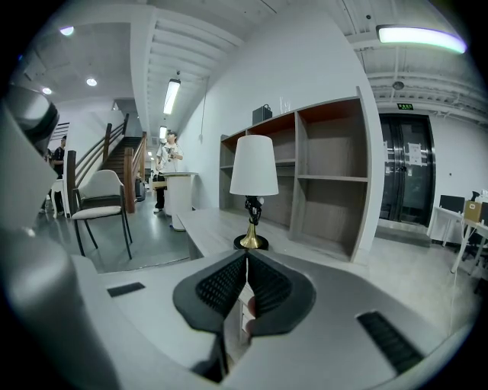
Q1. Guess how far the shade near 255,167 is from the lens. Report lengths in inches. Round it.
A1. The camera is 12 in from the shade near 255,167.

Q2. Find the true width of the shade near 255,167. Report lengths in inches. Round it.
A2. It measures about 5 in.

